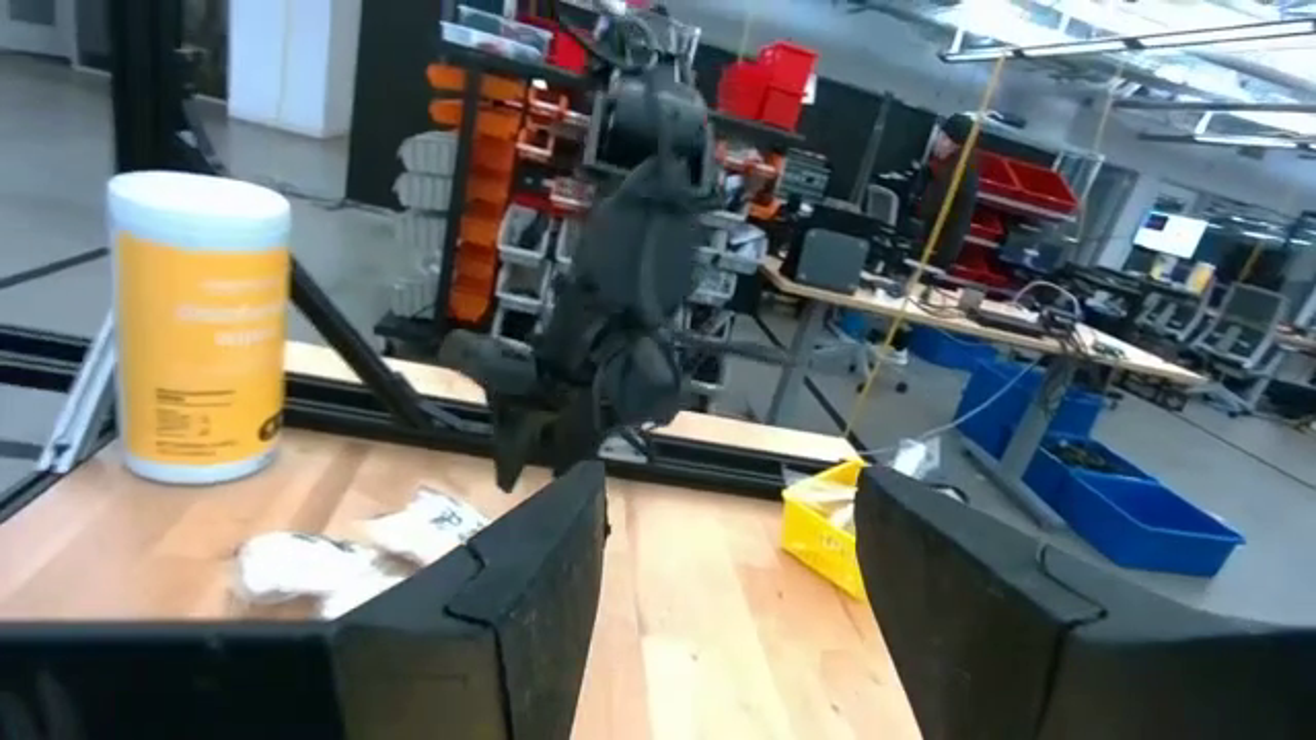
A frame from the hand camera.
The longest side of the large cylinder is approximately 22.9 centimetres.
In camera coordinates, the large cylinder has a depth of 43.5 centimetres.
